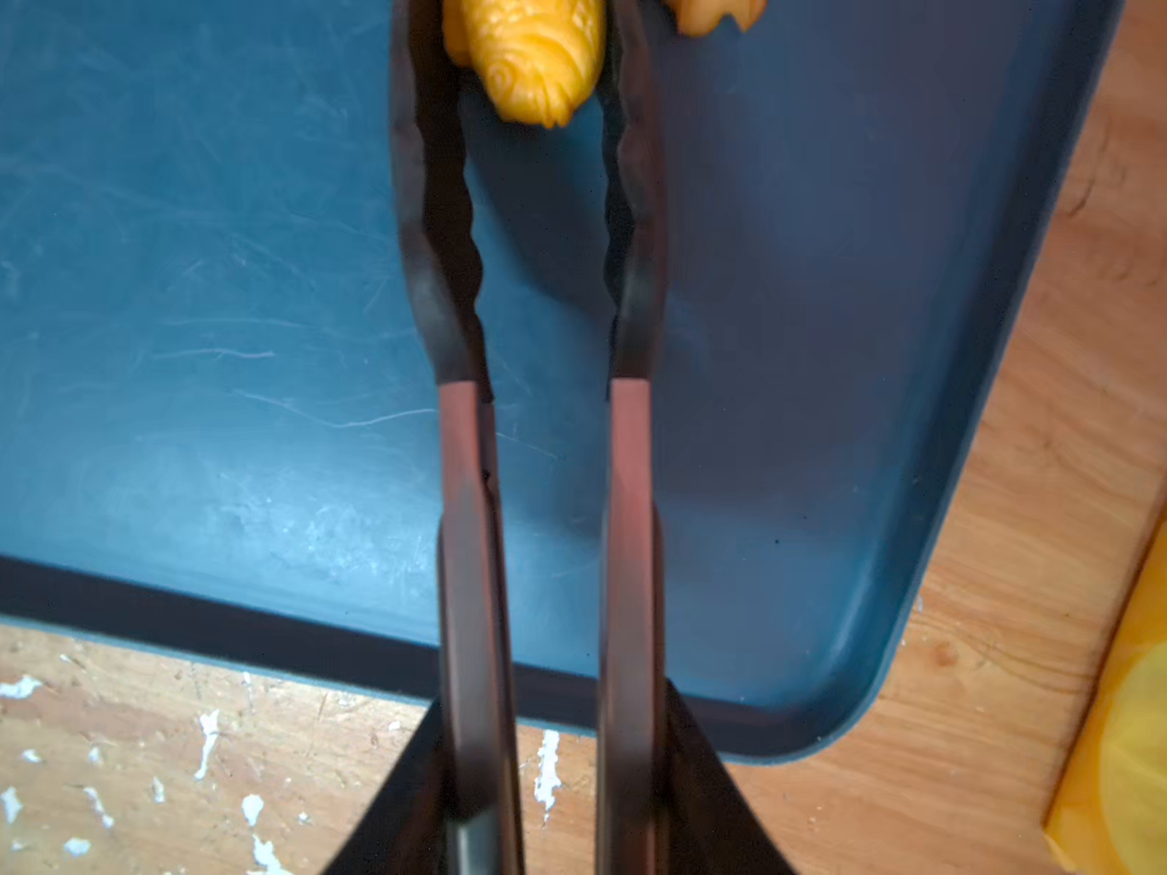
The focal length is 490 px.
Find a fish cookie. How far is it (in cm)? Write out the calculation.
Pixel: (532, 53)
Edge pixels: (457, 64), (602, 64)
Size in pixels = 602 - 457 = 145 px
Physical size ≈ 3.3 cm
Distance = focal length · physical size / size in pixels = 490 · 3.3 / 145 = 11.2 cm
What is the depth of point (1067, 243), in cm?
14.8
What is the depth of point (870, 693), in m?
0.147
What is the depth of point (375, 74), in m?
0.120
